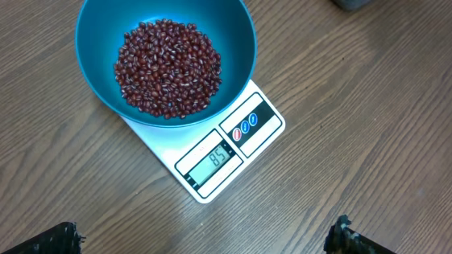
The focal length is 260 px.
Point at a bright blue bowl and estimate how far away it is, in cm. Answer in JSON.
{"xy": [108, 18], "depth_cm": 26.8}
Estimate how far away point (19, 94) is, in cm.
31.4
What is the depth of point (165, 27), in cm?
30.2
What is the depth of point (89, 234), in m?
0.301
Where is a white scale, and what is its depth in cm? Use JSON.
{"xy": [207, 151], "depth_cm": 31.4}
